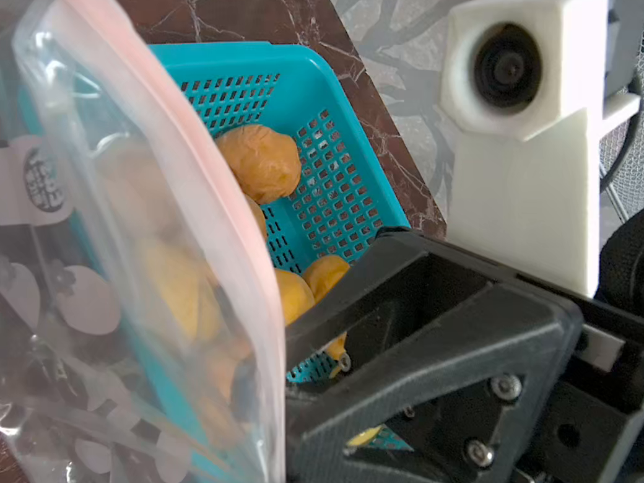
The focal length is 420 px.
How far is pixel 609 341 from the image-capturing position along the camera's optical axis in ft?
0.402

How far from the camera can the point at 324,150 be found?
15.73 inches

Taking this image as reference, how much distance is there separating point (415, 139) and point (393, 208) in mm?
363

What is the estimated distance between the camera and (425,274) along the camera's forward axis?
147 mm

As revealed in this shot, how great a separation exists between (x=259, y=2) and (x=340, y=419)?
21.48 inches

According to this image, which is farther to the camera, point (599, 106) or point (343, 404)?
point (599, 106)

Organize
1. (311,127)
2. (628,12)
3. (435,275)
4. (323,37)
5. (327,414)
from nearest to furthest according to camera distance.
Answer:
1. (327,414)
2. (628,12)
3. (435,275)
4. (311,127)
5. (323,37)

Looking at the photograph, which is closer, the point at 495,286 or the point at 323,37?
the point at 495,286

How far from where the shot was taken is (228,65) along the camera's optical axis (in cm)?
31.4

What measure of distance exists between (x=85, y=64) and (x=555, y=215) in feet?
0.420

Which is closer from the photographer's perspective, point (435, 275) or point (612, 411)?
point (612, 411)

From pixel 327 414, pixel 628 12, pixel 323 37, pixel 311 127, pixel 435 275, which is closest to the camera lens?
pixel 327 414

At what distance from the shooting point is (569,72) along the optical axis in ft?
0.353

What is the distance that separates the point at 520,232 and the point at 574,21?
0.187 ft

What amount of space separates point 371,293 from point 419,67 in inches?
24.21

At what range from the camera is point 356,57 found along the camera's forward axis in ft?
2.086

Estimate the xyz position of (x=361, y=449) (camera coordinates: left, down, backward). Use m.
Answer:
(-0.010, 0.052, -0.109)

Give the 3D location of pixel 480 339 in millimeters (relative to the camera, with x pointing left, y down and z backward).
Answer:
(-40, 24, -110)

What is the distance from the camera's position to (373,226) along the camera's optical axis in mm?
392

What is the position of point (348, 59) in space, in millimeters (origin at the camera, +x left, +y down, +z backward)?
(-34, -241, -622)

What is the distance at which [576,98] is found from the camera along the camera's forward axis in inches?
4.37

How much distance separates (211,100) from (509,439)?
301mm

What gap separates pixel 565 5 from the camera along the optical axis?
0.335 ft
